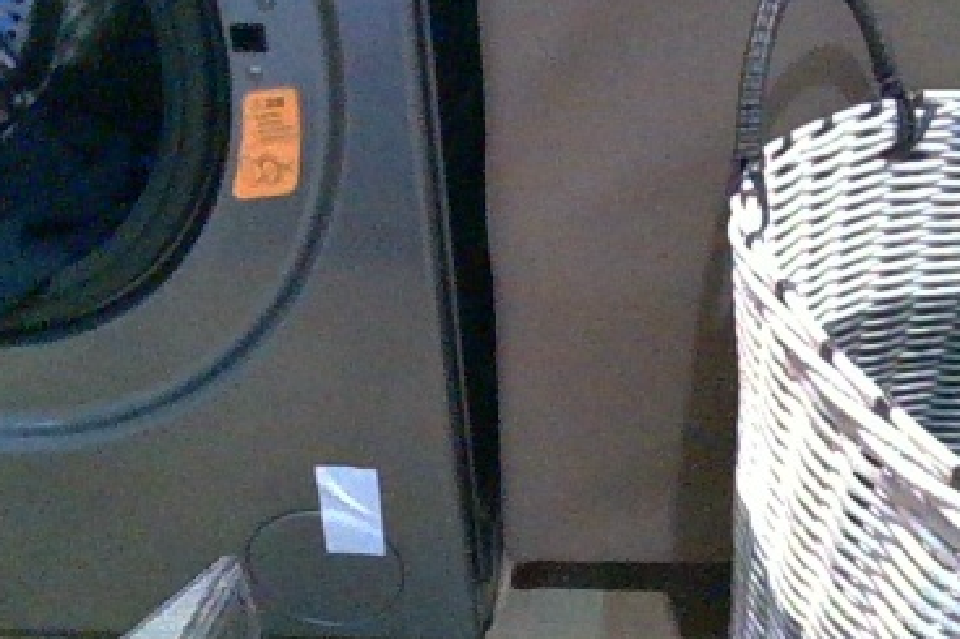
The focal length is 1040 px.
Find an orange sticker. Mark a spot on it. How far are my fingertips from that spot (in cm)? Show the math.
Where the fingertips would meet: at (651, 574), depth ≈ 10.0 cm
Orange sticker: at (270, 157), depth ≈ 57.0 cm
Forward = object depth - fingertip depth = 57.0 - 10.0 = 47.0 cm
Right of the fingertips ≈ -17.2 cm
Down from the fingertips ≈ -12.3 cm
Total distance = √(forward² + right² + down²) = √(47.0² + (-17.2)² + (-12.3)²) = 51.5 cm
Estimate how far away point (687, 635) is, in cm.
76.2
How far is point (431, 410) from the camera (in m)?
0.64
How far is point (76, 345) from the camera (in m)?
0.65
